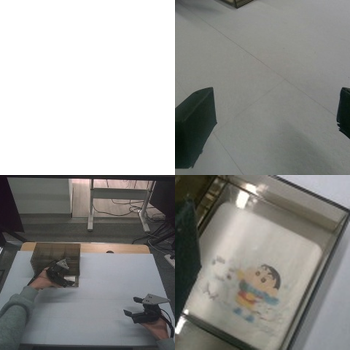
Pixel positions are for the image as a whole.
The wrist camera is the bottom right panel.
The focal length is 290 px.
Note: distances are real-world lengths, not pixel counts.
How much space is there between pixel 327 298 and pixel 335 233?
0.03 metres

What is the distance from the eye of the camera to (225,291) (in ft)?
0.45

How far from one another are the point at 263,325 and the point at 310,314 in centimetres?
2.5

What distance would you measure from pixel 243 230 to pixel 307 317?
53 mm

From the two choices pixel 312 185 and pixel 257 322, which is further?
pixel 312 185

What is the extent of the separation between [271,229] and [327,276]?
0.121 feet

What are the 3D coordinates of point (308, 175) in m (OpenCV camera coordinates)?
(0.026, -0.049, 0.161)

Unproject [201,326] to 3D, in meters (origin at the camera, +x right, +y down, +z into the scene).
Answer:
(-0.029, 0.030, 0.141)

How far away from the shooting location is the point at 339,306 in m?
0.14

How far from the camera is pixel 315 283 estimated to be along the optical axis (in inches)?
5.64

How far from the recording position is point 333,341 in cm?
13.9

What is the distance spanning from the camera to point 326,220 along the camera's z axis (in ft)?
0.48

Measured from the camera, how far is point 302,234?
0.488 ft

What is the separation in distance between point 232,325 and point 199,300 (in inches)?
0.74

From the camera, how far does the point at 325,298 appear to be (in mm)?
144

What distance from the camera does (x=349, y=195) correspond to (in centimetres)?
15.8

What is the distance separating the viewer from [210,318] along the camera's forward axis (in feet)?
0.45

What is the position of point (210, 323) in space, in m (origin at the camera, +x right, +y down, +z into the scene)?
(-0.024, 0.028, 0.137)

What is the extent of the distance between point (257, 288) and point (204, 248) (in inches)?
1.30
